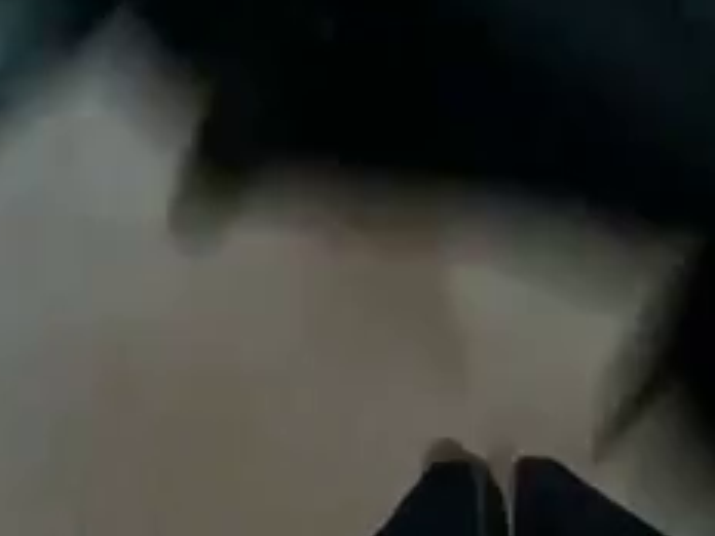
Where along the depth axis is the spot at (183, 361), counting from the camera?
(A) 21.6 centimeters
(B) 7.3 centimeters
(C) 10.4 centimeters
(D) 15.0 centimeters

A

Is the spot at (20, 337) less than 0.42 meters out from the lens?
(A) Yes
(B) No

A

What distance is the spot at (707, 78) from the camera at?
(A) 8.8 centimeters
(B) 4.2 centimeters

A

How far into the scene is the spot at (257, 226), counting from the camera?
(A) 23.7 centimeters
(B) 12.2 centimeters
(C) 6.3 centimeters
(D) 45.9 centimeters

A

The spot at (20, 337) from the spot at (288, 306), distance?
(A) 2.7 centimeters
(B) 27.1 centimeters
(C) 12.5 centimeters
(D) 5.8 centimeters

D

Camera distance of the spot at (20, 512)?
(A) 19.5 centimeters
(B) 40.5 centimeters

A

